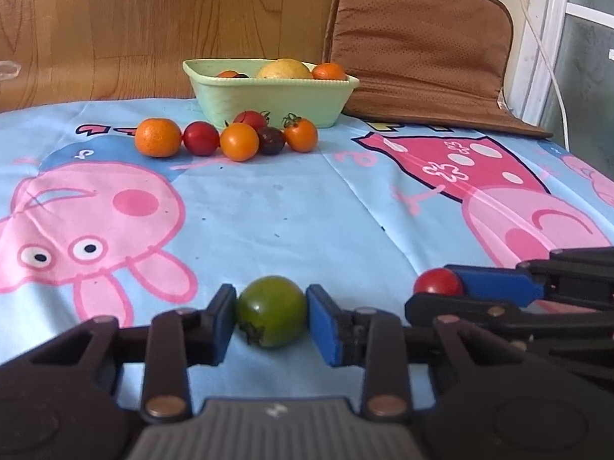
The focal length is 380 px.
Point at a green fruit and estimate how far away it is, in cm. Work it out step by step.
Location: (271, 309)
Endpoints: (271, 275), (271, 347)
Apparent span = 347 − 275 = 72 px
Physical span ≈ 2.8 cm
Distance = focal length × physical span ÷ apparent span = 380 × 2.8 ÷ 72 = 14.8 cm
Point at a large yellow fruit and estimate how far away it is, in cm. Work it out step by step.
Location: (282, 69)
Endpoints: (261, 68), (308, 68)
Apparent span = 308 − 261 = 47 px
Physical span ≈ 4.8 cm
Distance = focal length × physical span ÷ apparent span = 380 × 4.8 ÷ 47 = 38.8 cm
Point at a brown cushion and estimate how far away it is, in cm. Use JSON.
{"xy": [427, 44], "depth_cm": 53.4}
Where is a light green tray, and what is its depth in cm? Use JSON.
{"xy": [318, 101], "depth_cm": 36.3}
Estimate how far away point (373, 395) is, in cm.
6.2
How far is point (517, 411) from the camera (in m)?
0.050
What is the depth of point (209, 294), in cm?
17.3
